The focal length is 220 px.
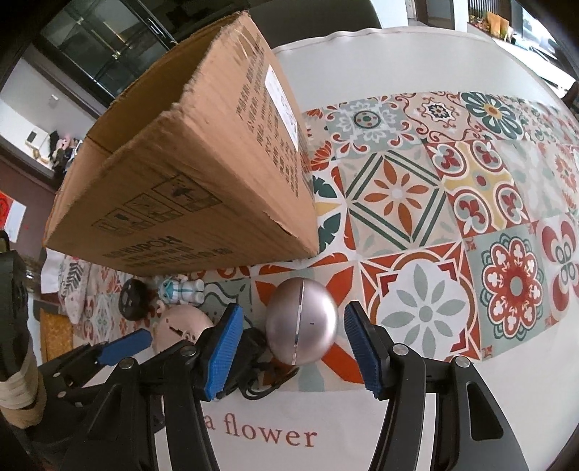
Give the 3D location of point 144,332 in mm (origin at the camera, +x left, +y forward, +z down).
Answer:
(133, 158, 75)

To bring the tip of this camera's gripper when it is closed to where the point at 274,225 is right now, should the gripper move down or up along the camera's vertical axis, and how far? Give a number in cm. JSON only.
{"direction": "up", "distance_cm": 4.8}

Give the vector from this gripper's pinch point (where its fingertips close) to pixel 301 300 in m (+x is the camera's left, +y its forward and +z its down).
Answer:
(-0.005, 0.015, -0.003)

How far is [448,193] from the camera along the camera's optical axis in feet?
0.506

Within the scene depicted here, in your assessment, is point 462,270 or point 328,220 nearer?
point 462,270

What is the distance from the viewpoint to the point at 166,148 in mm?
50

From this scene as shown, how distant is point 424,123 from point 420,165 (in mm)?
62

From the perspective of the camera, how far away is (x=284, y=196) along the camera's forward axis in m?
0.109

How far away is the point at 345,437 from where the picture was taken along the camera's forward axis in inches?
4.94

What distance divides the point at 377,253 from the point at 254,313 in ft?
0.367

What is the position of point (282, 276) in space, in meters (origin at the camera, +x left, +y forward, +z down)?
(0.009, 0.184, 0.023)

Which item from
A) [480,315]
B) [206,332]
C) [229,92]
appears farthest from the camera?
[480,315]

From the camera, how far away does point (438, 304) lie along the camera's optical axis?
0.444 feet

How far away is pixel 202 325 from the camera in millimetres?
164

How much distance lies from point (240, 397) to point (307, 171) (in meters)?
0.202

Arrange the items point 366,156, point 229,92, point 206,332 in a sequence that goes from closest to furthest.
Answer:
point 229,92, point 206,332, point 366,156

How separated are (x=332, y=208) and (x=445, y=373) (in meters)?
0.153

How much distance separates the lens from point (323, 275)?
0.173m

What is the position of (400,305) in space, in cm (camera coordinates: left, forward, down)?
(-7.9, 14.6, 4.1)

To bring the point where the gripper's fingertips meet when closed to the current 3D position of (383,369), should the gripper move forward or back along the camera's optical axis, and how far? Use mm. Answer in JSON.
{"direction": "back", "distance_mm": 61}

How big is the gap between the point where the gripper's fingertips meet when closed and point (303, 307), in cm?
1.4

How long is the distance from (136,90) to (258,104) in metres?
0.162

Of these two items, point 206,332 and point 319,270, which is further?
point 319,270

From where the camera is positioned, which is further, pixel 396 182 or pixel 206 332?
pixel 396 182

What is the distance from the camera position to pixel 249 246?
13.8 centimetres

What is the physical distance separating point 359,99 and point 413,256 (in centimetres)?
19.9

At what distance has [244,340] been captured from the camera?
150 mm
